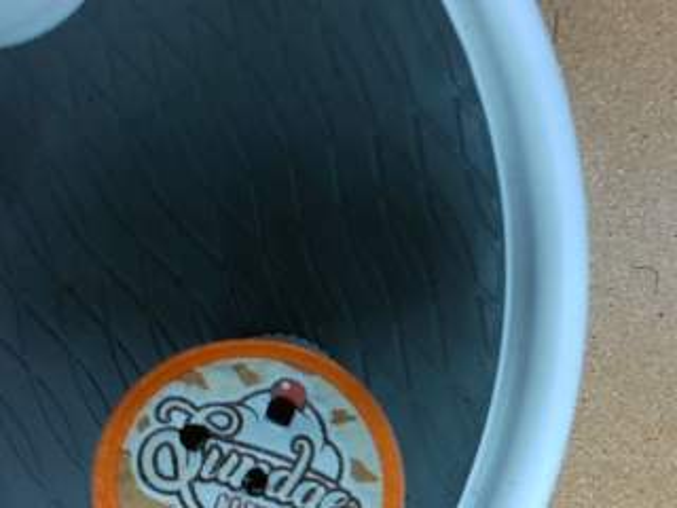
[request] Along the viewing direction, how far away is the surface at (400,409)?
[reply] roughly 15.2 cm
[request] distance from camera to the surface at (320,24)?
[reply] roughly 14.6 cm
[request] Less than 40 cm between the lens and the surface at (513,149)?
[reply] yes
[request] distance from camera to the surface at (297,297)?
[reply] roughly 15.0 cm
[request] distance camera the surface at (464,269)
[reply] roughly 15.0 cm
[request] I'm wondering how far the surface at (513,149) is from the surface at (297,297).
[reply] roughly 5.9 cm
